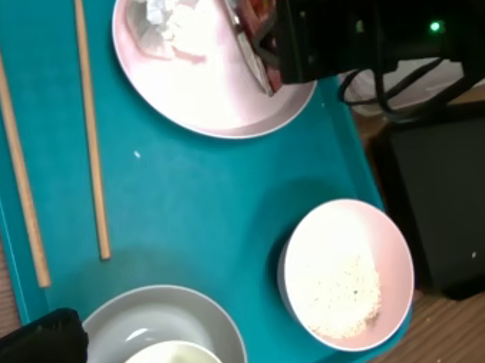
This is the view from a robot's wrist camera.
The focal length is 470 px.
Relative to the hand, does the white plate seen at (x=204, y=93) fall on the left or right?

left

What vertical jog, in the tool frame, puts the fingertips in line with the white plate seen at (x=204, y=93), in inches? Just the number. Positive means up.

-1.9

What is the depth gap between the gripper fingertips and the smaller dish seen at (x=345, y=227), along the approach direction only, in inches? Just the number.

11.1

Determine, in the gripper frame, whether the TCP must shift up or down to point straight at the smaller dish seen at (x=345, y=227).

down

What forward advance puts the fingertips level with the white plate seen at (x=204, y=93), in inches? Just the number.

12.8

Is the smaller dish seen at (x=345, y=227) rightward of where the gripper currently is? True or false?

true

